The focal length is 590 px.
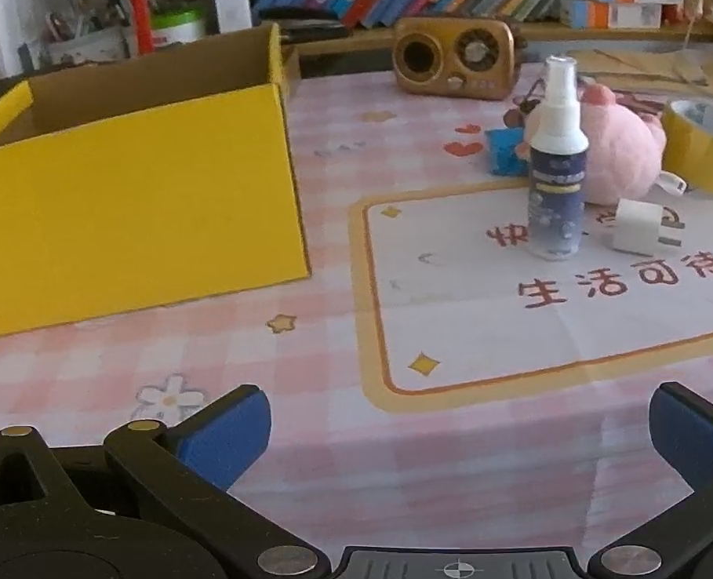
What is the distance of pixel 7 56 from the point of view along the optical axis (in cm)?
76.8

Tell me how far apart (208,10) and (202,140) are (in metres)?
0.67

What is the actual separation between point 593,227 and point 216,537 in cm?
34.1

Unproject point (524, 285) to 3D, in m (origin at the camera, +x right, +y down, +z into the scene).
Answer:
(0.093, -0.002, 0.316)

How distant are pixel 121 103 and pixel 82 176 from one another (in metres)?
0.21

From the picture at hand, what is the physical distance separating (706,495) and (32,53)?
3.407 feet

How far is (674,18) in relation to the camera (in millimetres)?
712

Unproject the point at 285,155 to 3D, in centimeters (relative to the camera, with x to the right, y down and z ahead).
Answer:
(-3.8, -6.9, 29.9)

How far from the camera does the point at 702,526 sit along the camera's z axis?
0.197ft

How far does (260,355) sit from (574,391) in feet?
0.51

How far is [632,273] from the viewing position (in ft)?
1.02

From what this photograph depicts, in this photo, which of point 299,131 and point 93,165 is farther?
point 299,131

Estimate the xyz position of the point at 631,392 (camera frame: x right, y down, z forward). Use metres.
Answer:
(0.122, 0.049, 0.241)

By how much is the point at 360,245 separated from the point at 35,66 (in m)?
0.78

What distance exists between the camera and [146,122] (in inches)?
10.70

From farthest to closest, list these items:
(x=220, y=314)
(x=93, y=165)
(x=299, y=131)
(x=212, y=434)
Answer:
(x=299, y=131)
(x=220, y=314)
(x=93, y=165)
(x=212, y=434)

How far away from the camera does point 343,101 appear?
623 mm

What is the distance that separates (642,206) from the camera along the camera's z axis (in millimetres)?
321

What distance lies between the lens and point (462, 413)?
0.25 m

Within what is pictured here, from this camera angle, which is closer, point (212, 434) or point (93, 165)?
point (212, 434)

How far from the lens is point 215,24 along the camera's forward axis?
81.0 cm

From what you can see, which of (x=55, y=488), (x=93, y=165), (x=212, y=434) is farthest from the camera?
(x=93, y=165)

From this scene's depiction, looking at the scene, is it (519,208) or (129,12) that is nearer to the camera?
(519,208)
